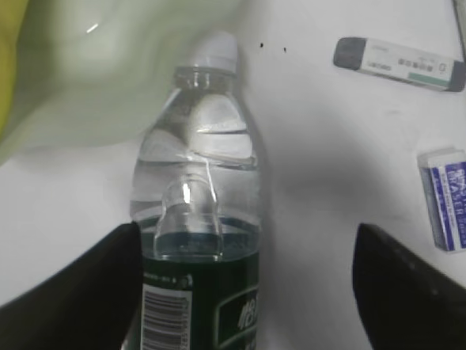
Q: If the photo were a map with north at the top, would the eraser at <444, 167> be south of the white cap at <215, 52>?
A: yes
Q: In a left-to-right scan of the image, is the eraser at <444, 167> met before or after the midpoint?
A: after
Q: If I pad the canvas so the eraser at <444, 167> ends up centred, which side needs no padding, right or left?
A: left
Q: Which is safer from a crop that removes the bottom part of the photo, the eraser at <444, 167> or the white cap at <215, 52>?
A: the white cap
